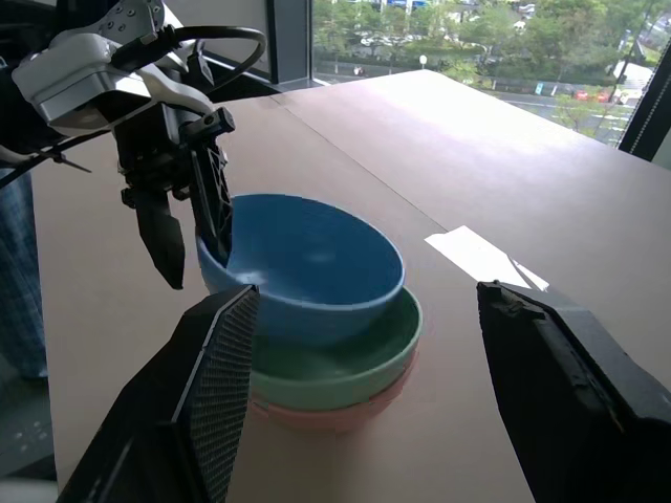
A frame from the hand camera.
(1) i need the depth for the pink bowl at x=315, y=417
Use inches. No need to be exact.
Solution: Estimated at 9 inches.
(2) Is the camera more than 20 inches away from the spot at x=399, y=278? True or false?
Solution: false
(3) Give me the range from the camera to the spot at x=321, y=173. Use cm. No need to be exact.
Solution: The camera is 57 centimetres from the spot at x=321, y=173.
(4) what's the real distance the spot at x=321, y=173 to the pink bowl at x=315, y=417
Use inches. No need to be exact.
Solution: I get 15 inches.
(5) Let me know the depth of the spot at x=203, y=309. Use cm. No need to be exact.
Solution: 8 centimetres or so.
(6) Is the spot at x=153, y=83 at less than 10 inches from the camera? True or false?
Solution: true
